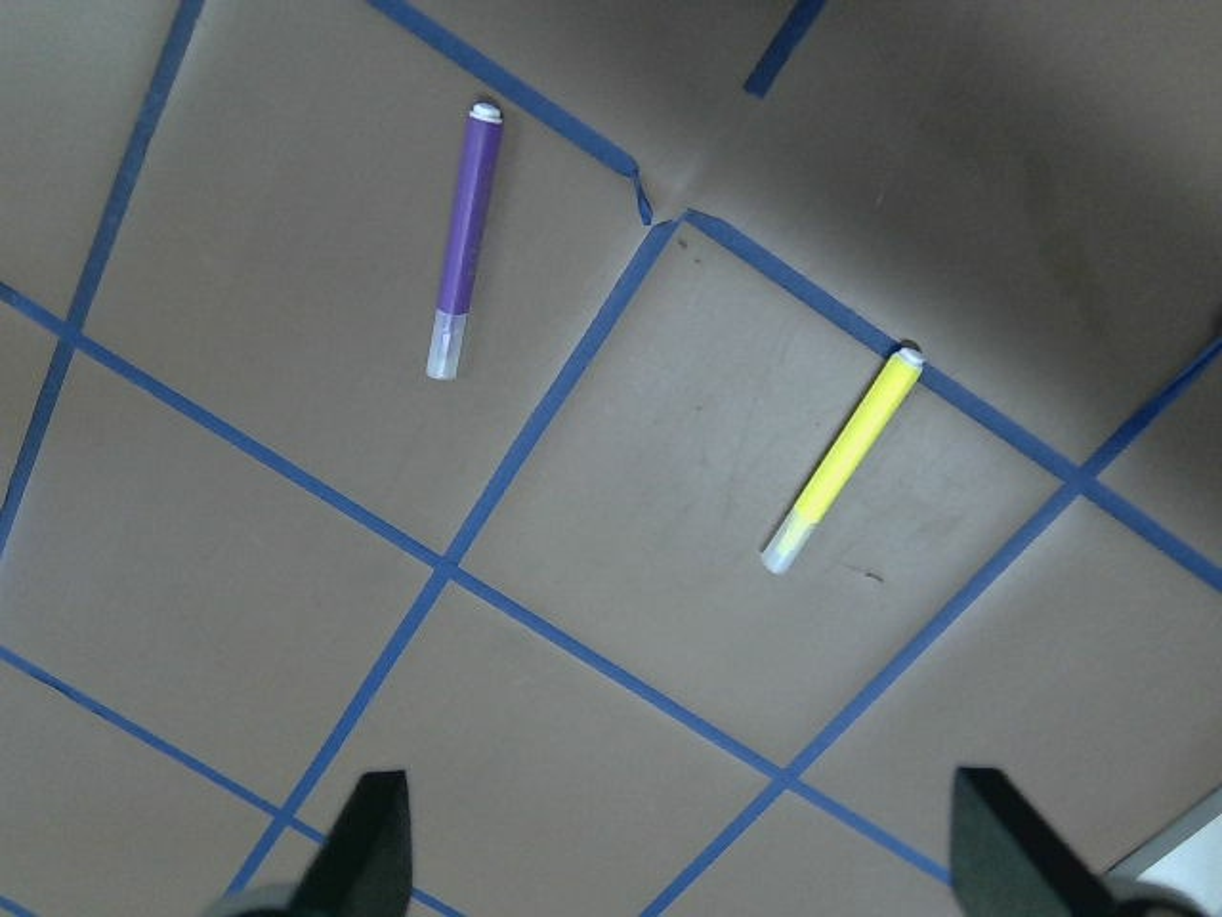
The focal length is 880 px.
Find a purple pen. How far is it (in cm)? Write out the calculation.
Position in the image: (482, 142)
Edge pixels: (440, 379), (488, 104)
Apparent span = √((488 - 440)² + (379 - 104)²) = 279 px
Real span ≈ 13.6 cm
Depth = focal length · real span / apparent span = 880 · 13.6 / 279 = 42.9 cm
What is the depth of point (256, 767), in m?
0.579
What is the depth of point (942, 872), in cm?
54.1
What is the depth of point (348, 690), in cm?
54.6
